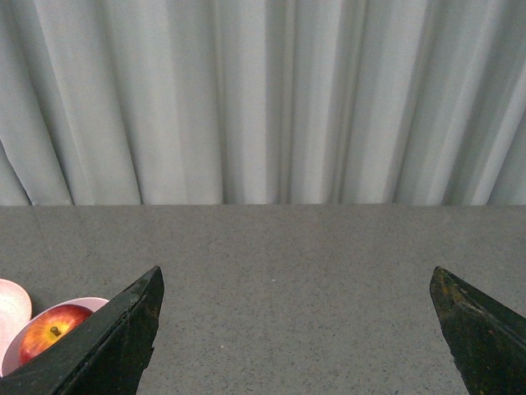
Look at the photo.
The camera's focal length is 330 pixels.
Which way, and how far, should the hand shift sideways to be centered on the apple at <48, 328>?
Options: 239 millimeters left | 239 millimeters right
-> 239 millimeters left
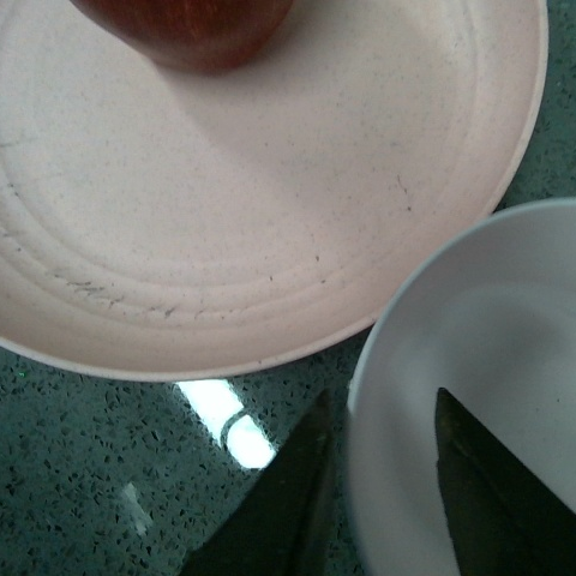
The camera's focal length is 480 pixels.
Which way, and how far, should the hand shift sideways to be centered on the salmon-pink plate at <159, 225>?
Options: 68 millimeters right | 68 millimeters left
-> 68 millimeters left
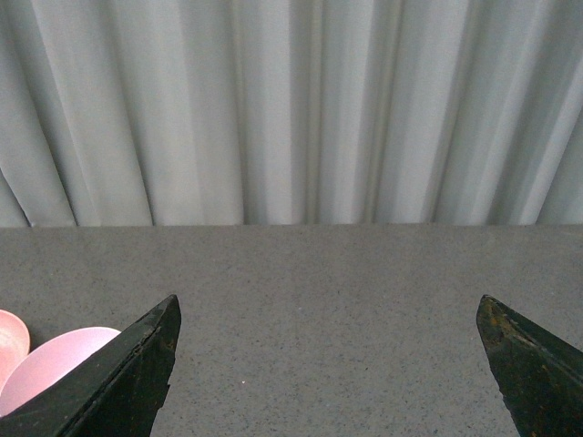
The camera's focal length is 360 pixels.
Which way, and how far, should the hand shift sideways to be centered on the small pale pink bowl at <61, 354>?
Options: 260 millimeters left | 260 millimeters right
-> 260 millimeters left
